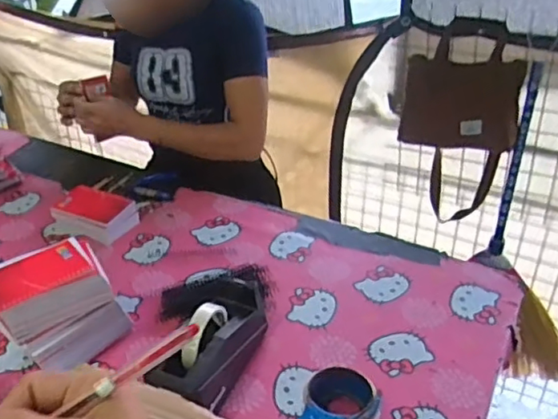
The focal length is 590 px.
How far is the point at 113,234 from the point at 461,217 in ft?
3.55

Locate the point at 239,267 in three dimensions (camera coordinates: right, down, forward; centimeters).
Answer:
(-6.8, 10.0, 101.6)

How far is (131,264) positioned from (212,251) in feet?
0.47

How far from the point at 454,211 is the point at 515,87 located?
0.45 m

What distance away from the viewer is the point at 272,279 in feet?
3.21

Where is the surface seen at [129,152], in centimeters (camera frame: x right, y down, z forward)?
(-62.2, -23.5, 245.1)

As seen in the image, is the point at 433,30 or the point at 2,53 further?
the point at 2,53

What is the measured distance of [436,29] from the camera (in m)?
1.49

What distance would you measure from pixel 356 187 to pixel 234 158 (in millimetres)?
650

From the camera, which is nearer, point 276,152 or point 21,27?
point 276,152

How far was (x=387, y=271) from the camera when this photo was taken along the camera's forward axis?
3.310 ft

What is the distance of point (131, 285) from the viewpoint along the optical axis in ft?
3.25

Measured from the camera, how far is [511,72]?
4.629 feet

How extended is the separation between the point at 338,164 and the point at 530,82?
62.6 centimetres

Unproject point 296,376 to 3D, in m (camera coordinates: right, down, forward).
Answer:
(0.024, 0.232, 0.819)

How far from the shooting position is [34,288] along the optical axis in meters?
0.76

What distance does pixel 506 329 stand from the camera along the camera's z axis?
89.7cm

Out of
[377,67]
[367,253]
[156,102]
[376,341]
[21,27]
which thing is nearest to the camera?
[376,341]

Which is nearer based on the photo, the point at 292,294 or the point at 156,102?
the point at 292,294

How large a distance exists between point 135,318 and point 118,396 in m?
0.64

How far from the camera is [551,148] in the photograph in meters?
1.50

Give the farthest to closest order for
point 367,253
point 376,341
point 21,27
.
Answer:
1. point 21,27
2. point 367,253
3. point 376,341

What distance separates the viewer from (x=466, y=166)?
5.456ft
